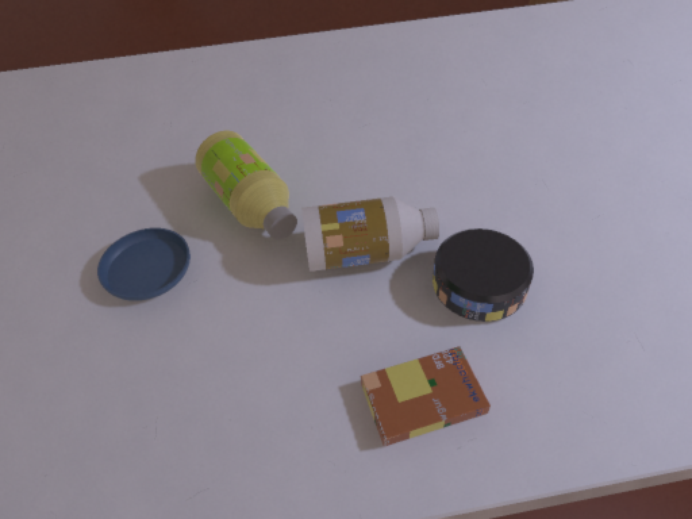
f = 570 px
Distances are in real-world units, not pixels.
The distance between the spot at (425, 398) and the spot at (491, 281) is 116 mm.
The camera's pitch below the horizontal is 50°.
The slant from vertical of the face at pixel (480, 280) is 90°.
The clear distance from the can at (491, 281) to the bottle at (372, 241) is 8 mm.
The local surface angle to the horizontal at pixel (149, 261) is 0°.
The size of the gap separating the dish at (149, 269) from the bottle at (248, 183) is 52 mm.
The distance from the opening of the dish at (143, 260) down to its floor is 10 mm.
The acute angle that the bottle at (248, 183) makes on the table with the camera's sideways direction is 55°.
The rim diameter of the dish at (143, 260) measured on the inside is 82 mm.
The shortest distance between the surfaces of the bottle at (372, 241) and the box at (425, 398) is 99 mm.
